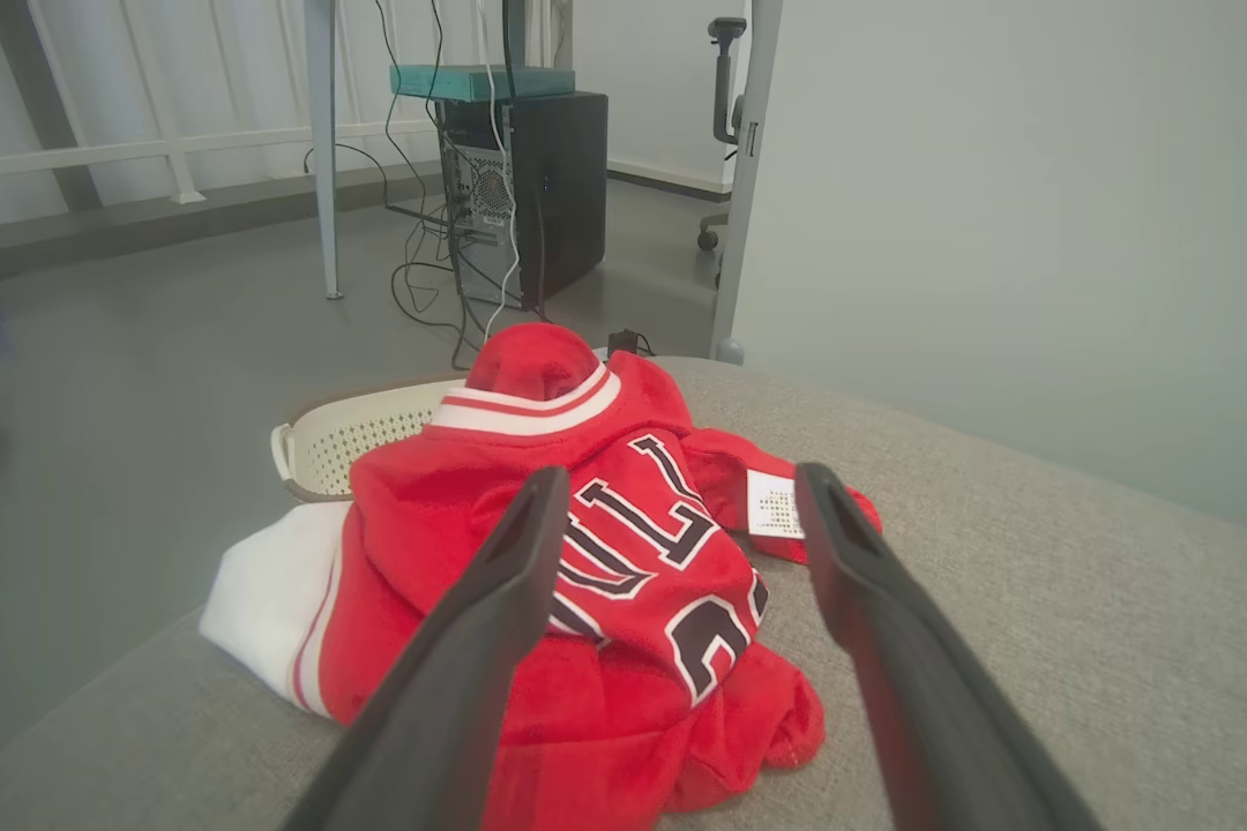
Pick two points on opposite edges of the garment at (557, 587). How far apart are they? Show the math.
Real span: about 19.1 cm
Edge pixels: (361, 458), (811, 756)
Span in the image = sqrt((811 - 361)^2 + (756 - 458)^2) = 540 px
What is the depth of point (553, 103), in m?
1.265
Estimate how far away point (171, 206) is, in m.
1.661
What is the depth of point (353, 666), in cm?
16.9
